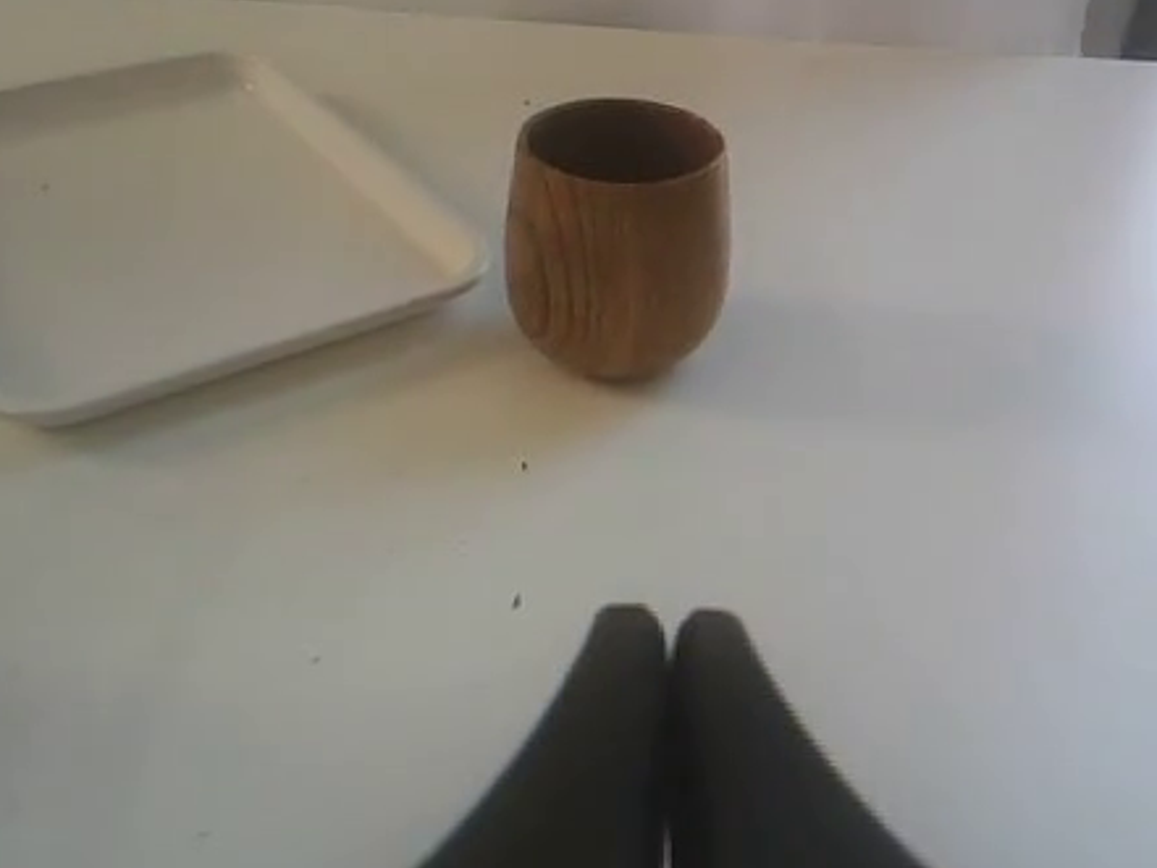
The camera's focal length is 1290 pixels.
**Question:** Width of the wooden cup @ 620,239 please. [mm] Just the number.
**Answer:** 73

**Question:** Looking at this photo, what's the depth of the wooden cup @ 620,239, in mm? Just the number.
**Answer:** 395

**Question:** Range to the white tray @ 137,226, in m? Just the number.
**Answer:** 0.50

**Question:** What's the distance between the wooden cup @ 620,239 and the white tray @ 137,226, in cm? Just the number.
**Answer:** 22

